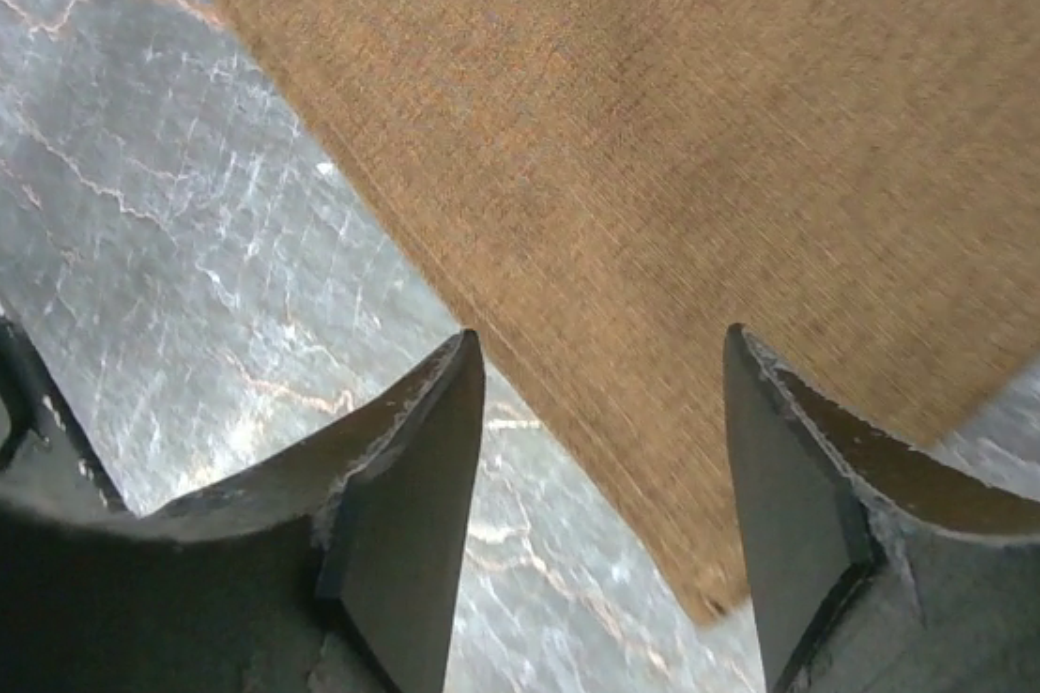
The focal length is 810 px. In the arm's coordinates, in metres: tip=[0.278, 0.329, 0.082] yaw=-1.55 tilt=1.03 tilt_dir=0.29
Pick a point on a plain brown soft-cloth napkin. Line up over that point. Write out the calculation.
Plain brown soft-cloth napkin: at (811, 72)
Spot straight below the gripper: (723, 342)
Error right in the picture ≈ 0.025 m
Error up in the picture ≈ 0.070 m
Picture right, in the arm's axes = (cos(yaw), sin(yaw)) = (cos(-1.55), sin(-1.55)) = (0.021, -1.000)
Picture up, in the arm's axes = (-sin(yaw), cos(yaw)) = (1.000, 0.021)
Move = error right × picture right + error up × picture up = 0.025 × (0.021, -1.000) + 0.070 × (1.000, 0.021) = (0.071, -0.024) m
Target = tip + move = (0.278, 0.329) + (0.071, -0.024) = (0.349, 0.305) m
Distance to move = √(0.071² + (-0.024)²) = 0.075 m
Already lined up (within 0.02 m)? 0.075 ≥ 0.02, so no
